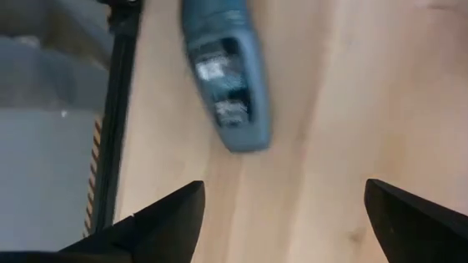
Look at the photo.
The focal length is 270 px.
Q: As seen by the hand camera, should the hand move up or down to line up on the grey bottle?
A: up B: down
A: A
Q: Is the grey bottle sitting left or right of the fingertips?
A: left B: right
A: A
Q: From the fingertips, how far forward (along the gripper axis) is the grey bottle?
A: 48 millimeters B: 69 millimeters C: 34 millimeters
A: B
